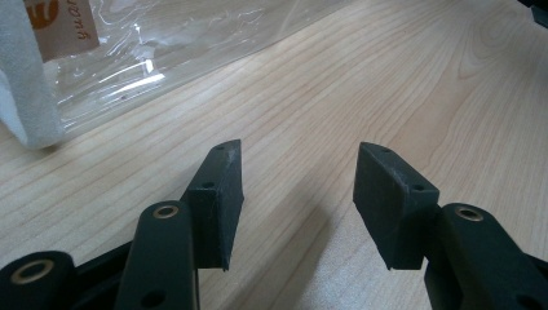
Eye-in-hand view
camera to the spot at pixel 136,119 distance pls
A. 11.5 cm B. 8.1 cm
A.
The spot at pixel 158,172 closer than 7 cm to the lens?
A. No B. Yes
A.
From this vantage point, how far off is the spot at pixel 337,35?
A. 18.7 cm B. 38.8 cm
A.
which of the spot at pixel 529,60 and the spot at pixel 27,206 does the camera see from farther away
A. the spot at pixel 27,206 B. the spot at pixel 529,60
B.
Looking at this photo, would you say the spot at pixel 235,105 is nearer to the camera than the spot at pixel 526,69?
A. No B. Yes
B.
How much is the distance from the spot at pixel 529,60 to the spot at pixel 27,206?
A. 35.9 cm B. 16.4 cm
A.
